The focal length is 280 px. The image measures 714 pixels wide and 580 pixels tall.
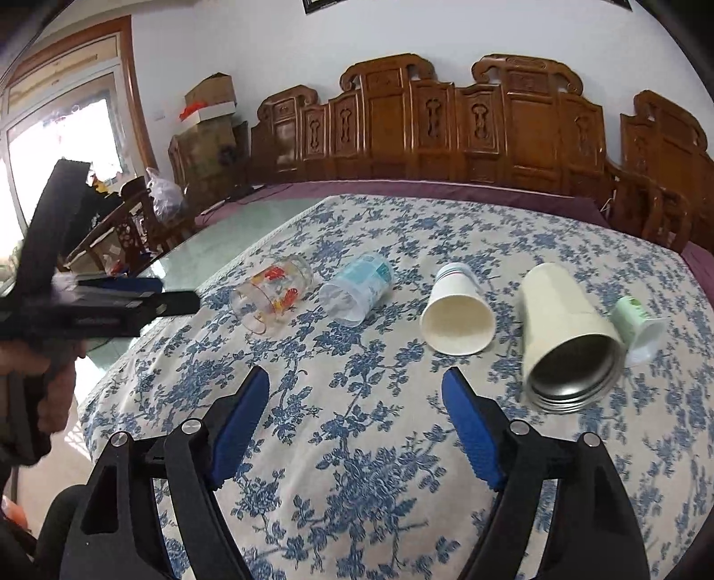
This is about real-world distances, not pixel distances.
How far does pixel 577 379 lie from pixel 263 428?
29.2 centimetres

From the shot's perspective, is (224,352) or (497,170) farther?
(497,170)

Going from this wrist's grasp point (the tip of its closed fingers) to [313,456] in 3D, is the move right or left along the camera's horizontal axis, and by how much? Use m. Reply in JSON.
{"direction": "left", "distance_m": 0.035}

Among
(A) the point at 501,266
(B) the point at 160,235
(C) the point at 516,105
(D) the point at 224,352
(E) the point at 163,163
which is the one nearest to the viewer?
(D) the point at 224,352

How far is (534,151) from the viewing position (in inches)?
33.69

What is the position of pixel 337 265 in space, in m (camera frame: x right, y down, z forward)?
(-0.029, -0.056, 0.430)

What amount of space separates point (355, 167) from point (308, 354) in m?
1.309

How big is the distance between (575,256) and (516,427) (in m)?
0.441

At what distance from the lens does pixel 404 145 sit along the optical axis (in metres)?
1.167

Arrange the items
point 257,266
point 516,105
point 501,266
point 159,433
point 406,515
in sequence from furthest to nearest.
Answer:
point 516,105 > point 257,266 > point 501,266 > point 159,433 > point 406,515

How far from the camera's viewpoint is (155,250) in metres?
1.120

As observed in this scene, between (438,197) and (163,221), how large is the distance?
5.228 feet

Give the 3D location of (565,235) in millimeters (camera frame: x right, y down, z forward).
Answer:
(404, -126, 404)

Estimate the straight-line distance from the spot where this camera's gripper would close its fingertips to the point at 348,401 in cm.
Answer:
12.0

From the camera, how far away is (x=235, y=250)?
57.3 centimetres

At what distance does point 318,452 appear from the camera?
19.9 cm

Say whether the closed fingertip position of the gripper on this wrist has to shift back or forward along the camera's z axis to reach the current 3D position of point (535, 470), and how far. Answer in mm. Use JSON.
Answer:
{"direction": "back", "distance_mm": 81}

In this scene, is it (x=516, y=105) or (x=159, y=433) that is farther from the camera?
(x=516, y=105)

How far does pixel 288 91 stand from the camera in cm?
132.9

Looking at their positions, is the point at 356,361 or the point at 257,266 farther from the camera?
the point at 257,266

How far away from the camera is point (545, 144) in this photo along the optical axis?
81.3cm

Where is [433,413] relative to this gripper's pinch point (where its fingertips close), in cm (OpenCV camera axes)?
(6.4, 5.8, 8.2)

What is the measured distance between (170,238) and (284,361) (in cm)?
160.1

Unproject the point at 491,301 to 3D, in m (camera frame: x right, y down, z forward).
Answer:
(0.165, 0.001, 0.306)

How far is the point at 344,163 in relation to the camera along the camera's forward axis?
1.376 meters

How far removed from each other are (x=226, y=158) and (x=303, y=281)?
5.690 ft

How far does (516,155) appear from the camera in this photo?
2.980ft
